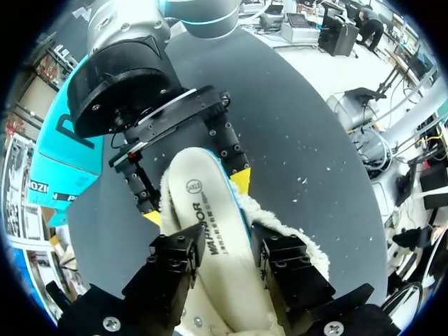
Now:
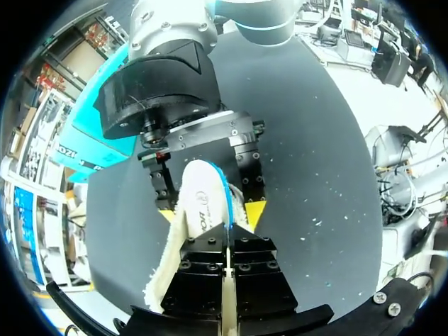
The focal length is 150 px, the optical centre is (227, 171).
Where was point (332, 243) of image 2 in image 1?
[324, 196]
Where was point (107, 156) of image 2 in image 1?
[78, 180]
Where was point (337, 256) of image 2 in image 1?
[333, 207]
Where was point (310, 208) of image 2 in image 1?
[292, 169]
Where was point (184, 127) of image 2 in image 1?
[152, 115]
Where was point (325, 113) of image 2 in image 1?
[281, 85]
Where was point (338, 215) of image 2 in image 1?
[321, 169]
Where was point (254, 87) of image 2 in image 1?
[209, 77]
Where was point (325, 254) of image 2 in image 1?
[322, 208]
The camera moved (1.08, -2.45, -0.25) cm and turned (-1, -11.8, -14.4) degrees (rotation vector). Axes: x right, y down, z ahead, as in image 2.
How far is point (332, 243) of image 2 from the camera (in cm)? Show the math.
In image 1: (324, 196)
Lens distortion: too large to triangulate
Estimated depth: about 12.7 cm
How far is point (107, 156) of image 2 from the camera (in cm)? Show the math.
In image 1: (78, 180)
Lens distortion: too large to triangulate
Estimated depth: about 23.7 cm
